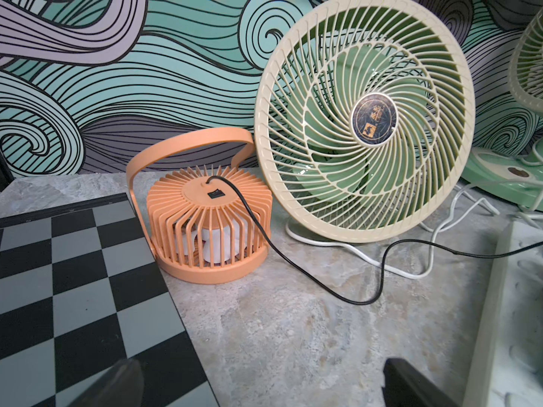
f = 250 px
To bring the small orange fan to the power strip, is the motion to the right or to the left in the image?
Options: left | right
right
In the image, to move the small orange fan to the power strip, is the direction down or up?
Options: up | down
down
